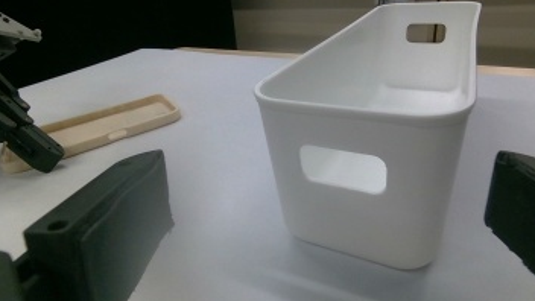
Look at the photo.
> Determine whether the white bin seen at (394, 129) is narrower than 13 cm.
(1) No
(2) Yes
2
